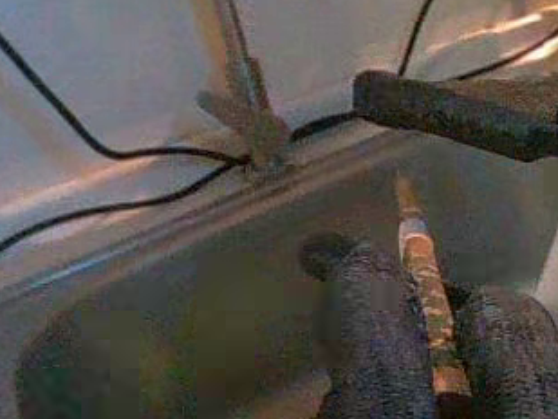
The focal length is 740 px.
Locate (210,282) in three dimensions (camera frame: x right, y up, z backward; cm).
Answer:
(-4.9, -5.4, -53.9)

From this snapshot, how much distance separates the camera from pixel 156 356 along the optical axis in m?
0.514

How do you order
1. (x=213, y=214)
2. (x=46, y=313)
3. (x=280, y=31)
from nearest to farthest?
(x=46, y=313)
(x=213, y=214)
(x=280, y=31)

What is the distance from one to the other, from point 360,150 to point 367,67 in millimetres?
117

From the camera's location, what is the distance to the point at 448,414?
8.4cm

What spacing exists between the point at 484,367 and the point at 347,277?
0.076 ft

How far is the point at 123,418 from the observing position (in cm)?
47.7

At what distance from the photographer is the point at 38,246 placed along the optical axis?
22.47 inches

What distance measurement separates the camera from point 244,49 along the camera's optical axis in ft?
1.874

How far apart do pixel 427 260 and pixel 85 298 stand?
37.9cm

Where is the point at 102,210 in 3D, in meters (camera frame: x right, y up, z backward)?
(-0.135, -0.002, -0.586)

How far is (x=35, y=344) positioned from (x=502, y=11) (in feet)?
1.789

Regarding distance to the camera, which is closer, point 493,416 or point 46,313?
point 493,416

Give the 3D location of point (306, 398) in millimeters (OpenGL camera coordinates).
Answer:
(21, -151, -572)

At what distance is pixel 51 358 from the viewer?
45.1 centimetres

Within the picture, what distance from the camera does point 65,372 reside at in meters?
0.452

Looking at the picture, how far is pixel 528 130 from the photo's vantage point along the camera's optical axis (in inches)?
5.65

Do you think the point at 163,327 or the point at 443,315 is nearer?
the point at 443,315

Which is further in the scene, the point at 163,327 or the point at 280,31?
the point at 280,31

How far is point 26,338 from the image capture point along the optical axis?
449mm

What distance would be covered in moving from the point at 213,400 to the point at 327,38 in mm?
326

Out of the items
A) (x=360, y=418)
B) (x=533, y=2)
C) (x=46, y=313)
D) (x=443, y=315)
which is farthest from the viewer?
(x=533, y=2)
